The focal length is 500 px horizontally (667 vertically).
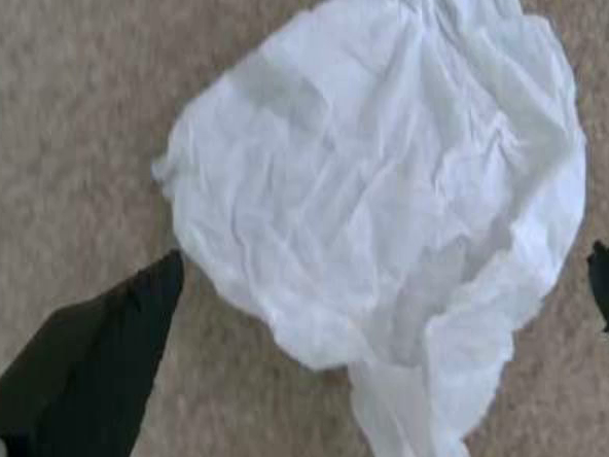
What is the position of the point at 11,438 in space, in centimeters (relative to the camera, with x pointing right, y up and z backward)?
(-4.1, -2.2, -7.3)

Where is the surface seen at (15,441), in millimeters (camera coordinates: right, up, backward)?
(-41, -23, -73)

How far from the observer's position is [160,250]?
0.472 ft

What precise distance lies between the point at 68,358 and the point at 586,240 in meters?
0.142

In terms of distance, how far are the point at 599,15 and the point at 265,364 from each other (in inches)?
5.13

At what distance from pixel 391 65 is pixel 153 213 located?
0.236 ft

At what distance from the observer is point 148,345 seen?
0.361 ft

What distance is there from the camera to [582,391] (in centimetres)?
14.7

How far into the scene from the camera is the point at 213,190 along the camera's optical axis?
0.422ft

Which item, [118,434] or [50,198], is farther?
[50,198]

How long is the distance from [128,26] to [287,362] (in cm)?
8.3

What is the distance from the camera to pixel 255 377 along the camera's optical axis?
0.143m

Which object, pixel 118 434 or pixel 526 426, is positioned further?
pixel 526 426

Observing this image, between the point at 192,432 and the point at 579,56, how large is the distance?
14.4 cm

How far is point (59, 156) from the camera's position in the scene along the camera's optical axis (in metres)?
0.144

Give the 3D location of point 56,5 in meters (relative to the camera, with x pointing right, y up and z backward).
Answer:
(-0.067, 0.045, -0.145)

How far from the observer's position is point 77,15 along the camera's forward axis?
0.145m

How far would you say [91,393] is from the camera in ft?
0.287

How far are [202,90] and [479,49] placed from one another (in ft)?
0.251

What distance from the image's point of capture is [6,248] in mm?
143

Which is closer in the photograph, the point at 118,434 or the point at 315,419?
the point at 118,434
